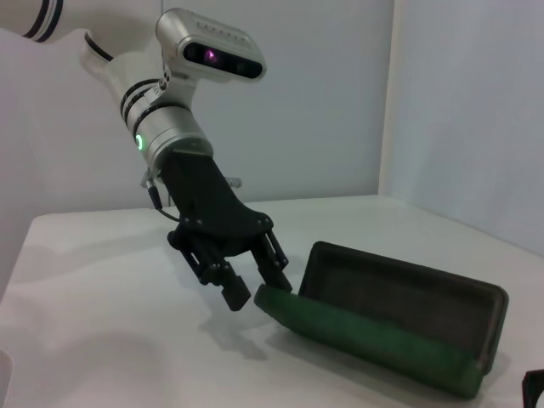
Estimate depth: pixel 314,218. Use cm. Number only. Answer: 79.9
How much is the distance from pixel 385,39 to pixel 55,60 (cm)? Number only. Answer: 53.8
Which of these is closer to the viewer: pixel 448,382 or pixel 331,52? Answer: pixel 448,382
